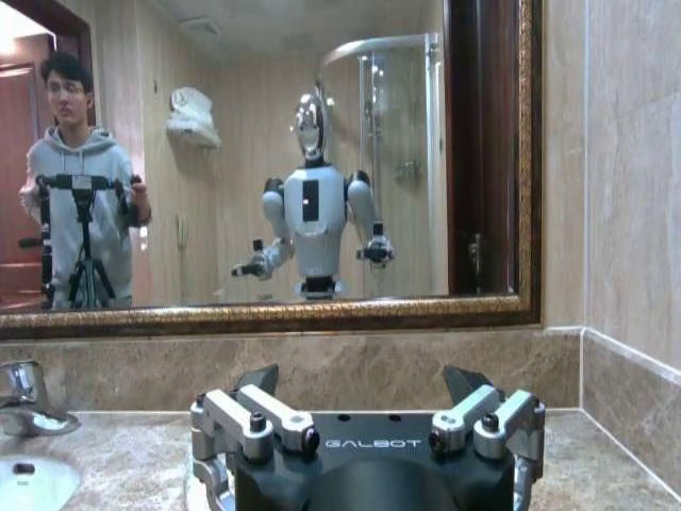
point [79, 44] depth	2.22 metres.
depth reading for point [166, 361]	0.77 metres.
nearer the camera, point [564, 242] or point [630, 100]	Point [630, 100].
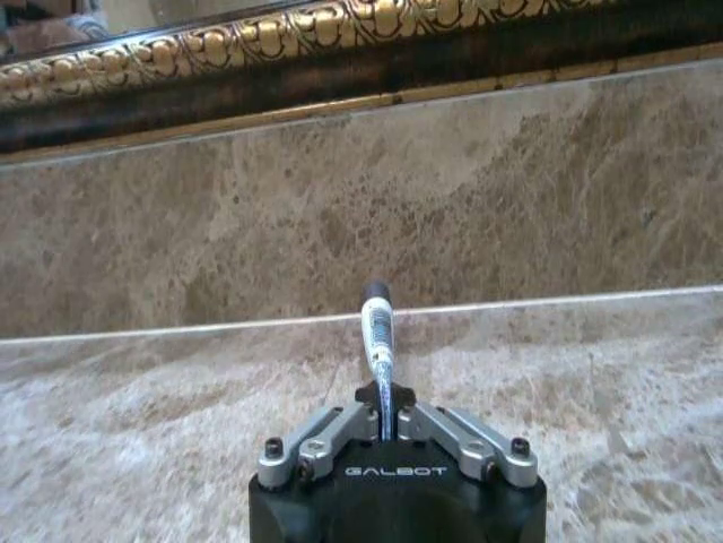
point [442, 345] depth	0.27 metres.
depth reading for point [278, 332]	0.31 metres.
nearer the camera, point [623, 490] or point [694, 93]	Point [623, 490].
